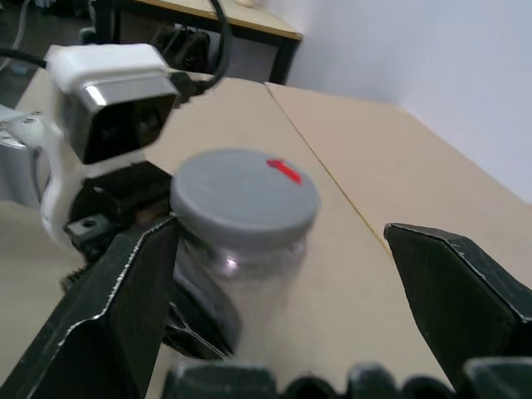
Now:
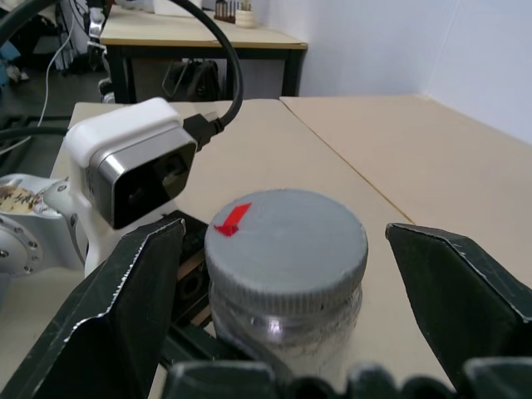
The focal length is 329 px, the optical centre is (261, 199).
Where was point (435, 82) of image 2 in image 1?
[414, 97]
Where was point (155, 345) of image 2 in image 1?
on the gripper
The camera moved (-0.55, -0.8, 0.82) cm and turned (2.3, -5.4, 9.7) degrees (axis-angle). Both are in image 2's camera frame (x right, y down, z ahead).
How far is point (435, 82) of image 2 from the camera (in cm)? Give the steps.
Match in image 1: (414, 97)
Lens distortion: small
With the camera's turn undone = (414, 97) rotated by (-2.3, 5.4, -9.7) degrees = (432, 79)
Shift in x = 432 - 435 = -3 px, too small to triangulate
Depth by eye ≈ 76.5 cm
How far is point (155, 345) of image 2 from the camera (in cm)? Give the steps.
Match in image 1: it moves with the camera, so can't triangulate
Depth by eye ≈ 7.3 cm
